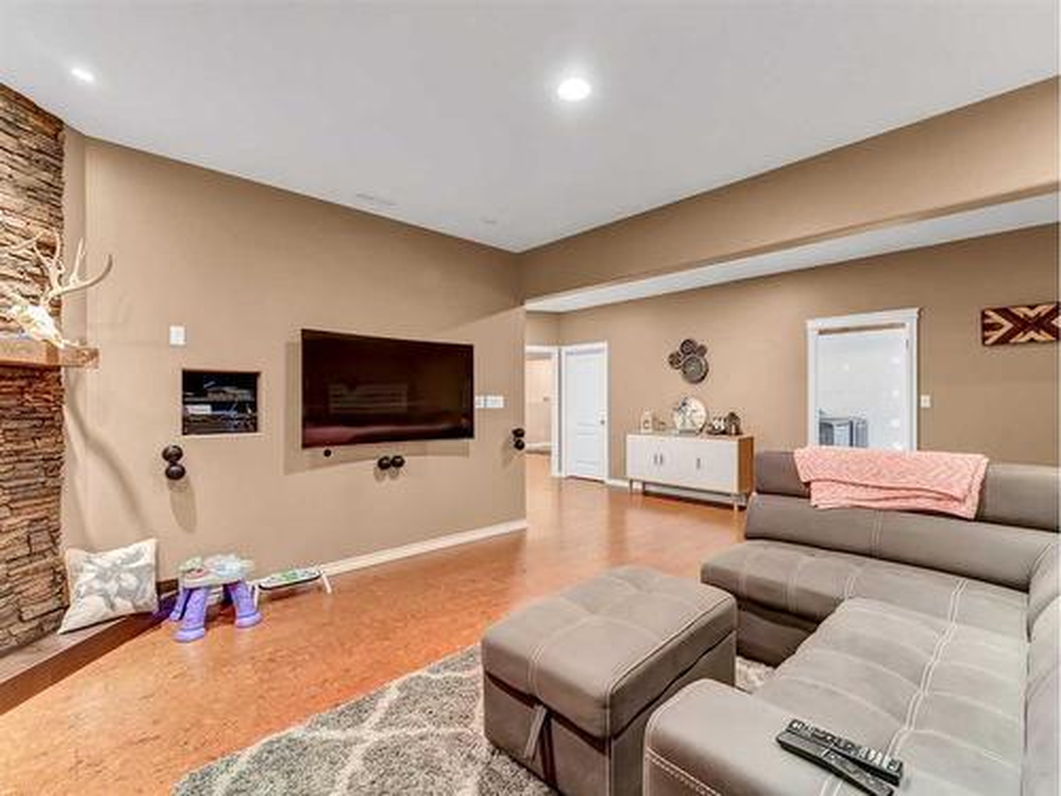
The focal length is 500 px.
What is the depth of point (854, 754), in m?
1.014
